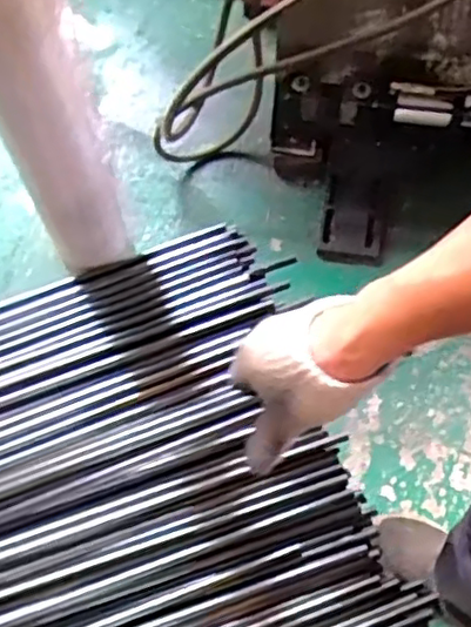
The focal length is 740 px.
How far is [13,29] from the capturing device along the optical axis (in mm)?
537

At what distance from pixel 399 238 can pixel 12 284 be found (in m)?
0.832

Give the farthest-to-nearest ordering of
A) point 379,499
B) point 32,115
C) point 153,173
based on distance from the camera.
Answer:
point 153,173 > point 379,499 > point 32,115

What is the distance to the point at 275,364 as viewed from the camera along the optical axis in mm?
524

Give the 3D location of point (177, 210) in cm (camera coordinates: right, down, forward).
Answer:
(-12.9, -23.0, 167.9)

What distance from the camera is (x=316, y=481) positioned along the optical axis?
2.442 feet

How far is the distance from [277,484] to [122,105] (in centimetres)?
124.5

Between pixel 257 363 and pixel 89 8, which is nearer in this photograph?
pixel 257 363

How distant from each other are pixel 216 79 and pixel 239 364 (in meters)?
0.998

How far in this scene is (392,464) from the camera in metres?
1.399

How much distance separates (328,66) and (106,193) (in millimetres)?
933

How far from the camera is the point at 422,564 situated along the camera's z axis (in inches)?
50.09

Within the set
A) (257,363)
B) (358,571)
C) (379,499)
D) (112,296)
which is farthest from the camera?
(379,499)

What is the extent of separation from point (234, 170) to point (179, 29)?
1.383ft

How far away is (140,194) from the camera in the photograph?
166.8 cm

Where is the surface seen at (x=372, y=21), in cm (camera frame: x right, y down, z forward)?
(27.0, -57.0, 147.5)

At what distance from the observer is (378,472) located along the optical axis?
4.590 feet

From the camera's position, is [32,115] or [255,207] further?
[255,207]

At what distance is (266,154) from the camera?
66.23 inches

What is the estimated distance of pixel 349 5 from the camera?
5.091 feet

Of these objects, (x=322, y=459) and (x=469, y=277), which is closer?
(x=469, y=277)

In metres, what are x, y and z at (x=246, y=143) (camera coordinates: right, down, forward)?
(0.024, -0.380, 1.681)

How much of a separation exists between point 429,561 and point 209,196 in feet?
2.959
